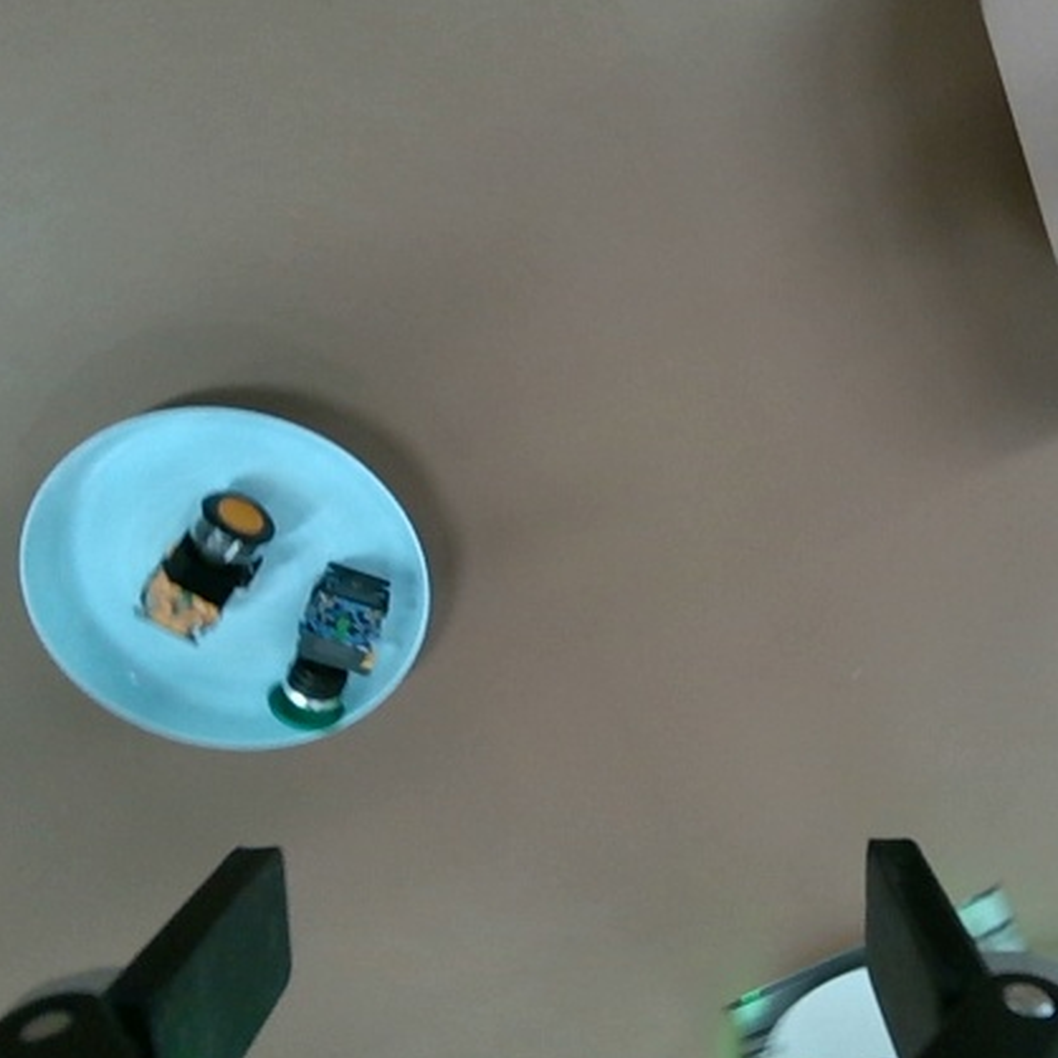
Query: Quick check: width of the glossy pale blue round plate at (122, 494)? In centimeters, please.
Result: roughly 18.8 cm
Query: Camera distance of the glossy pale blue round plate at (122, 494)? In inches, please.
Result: It's 18.0 in away.
